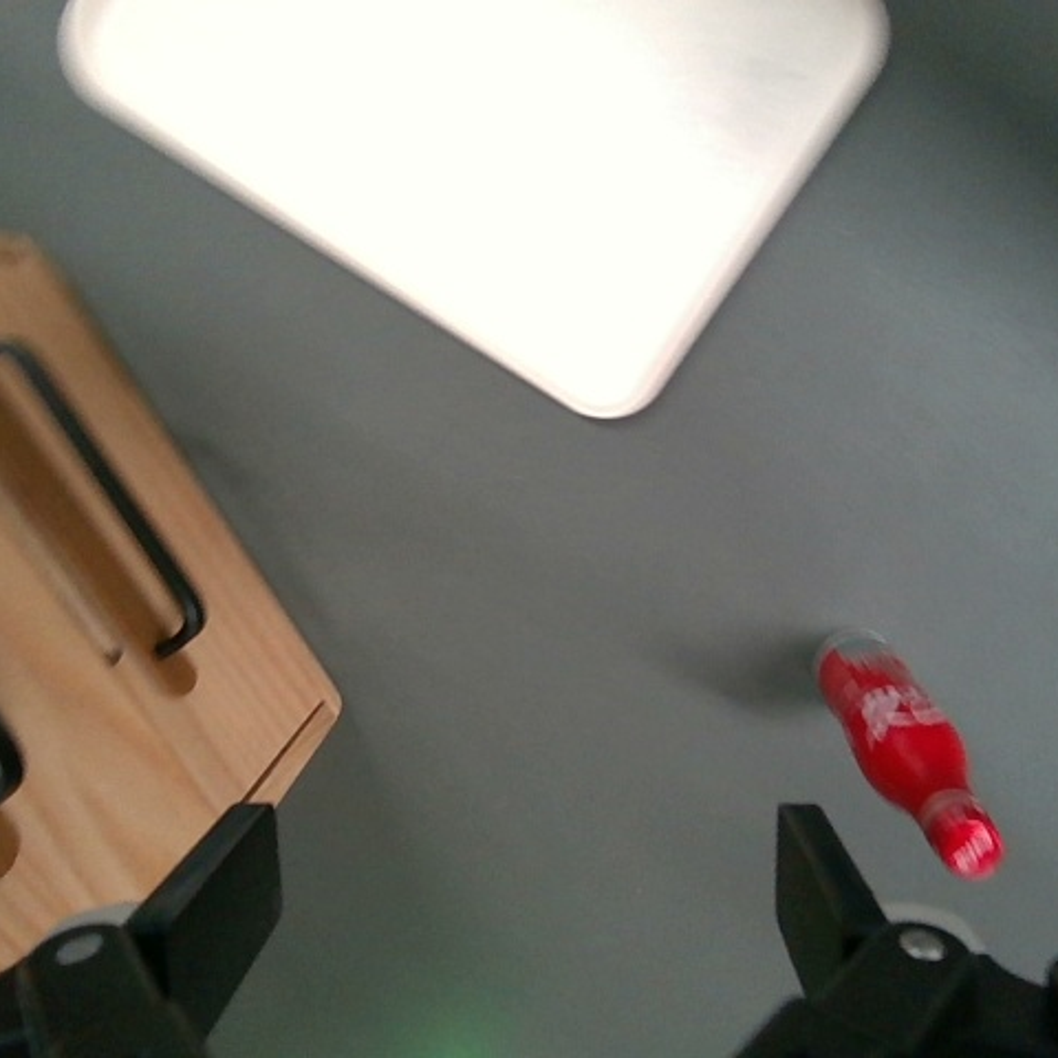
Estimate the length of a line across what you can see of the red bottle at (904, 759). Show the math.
True size ≈ 5.2 cm
Edges: (872, 781), (953, 727)
Size in pixels = √((953 − 872)² + (781 − 727)²) = 97 px
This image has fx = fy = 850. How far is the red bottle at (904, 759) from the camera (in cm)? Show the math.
Distance from the camera = focal length × true size ÷ size in pixels = 850 × 5.2 ÷ 97 = 45.6 cm
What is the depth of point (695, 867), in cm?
59.1
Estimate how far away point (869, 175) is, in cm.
47.1
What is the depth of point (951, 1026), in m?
0.083
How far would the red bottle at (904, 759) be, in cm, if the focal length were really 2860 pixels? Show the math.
Distance from the camera = focal length × true size ÷ size in pixels = 2860 × 5.2 ÷ 97 = 153.3 cm
